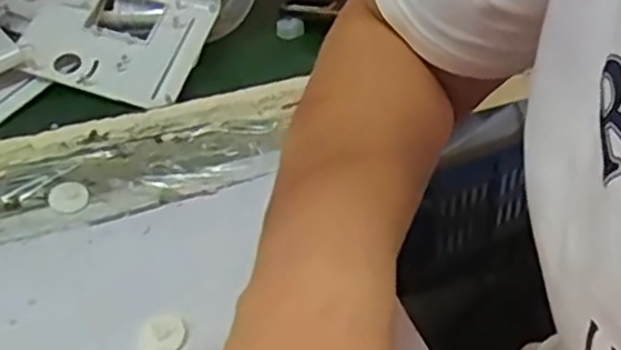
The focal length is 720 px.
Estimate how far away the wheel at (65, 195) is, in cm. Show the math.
Edge pixels: (47, 197), (89, 197)
Real size ≈ 2.7 cm
Apparent size = 89 - 47 = 42 px
Distance = focal length · real size / apparent size = 720 · 2.7 / 42 = 46.3 cm
